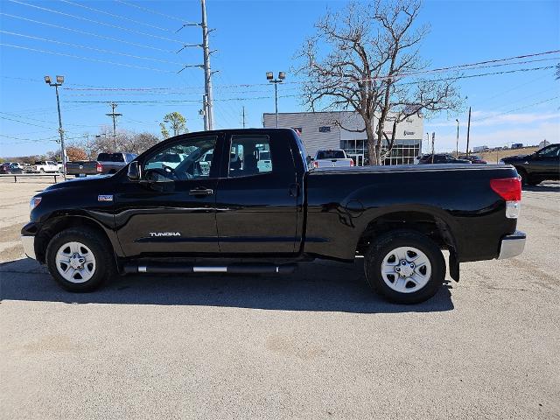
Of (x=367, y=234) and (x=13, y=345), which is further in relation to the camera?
(x=367, y=234)

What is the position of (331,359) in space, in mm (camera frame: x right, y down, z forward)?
(411, 1199, 3199)

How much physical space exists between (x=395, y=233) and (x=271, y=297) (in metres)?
1.55

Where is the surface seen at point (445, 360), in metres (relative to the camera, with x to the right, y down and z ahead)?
(1.31, 1.19, 3.15)

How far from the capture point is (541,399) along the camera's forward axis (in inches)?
104

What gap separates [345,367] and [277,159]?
2.34 metres

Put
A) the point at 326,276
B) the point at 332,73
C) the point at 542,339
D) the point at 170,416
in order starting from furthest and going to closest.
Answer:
the point at 332,73 → the point at 326,276 → the point at 542,339 → the point at 170,416

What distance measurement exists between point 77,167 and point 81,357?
78.4ft

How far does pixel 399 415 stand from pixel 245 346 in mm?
1393

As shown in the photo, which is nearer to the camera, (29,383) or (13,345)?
(29,383)

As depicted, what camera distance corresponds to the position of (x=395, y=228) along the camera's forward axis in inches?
176

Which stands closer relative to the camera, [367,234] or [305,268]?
[367,234]

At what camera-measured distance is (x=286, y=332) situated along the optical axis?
369 centimetres

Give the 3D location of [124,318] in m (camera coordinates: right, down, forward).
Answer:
(-1.59, 1.10, 4.07)

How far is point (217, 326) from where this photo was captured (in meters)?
3.81

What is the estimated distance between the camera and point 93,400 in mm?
2719

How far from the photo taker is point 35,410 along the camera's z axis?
8.58 feet

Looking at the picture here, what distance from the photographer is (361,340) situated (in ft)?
11.5

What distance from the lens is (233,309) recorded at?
4227mm

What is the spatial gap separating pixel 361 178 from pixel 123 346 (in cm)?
281

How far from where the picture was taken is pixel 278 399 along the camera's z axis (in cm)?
269

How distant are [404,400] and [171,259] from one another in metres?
3.14

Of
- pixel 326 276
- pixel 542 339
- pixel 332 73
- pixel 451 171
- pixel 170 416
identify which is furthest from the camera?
pixel 332 73
